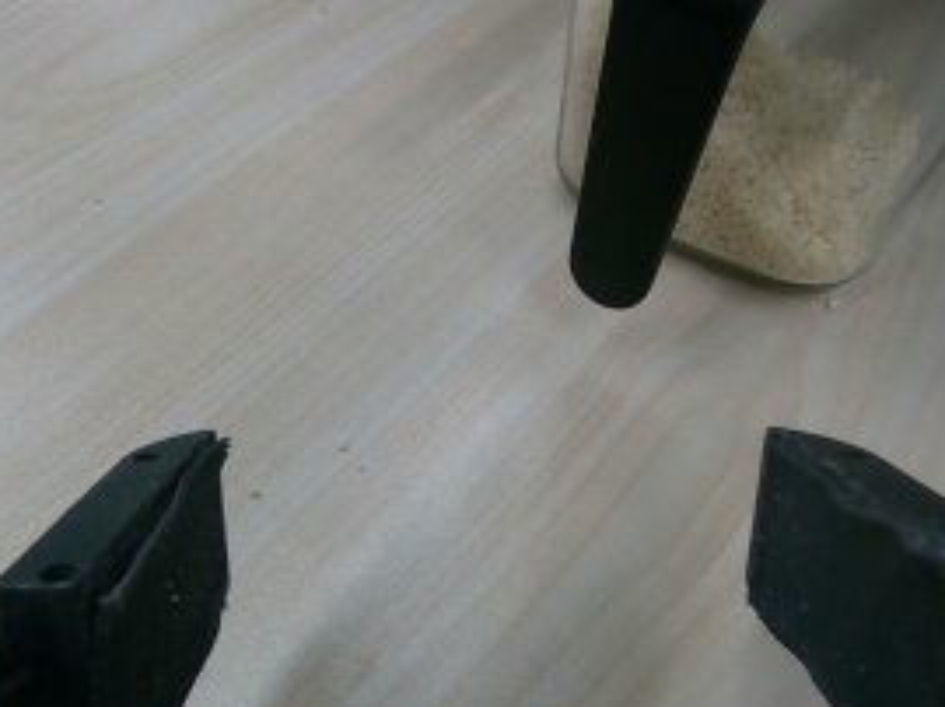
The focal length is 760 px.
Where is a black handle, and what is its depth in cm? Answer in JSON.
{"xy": [673, 40], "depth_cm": 10.1}
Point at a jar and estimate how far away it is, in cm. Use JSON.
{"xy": [855, 78], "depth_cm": 12.9}
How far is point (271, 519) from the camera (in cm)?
13.8
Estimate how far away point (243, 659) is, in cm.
12.4
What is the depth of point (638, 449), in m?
0.142
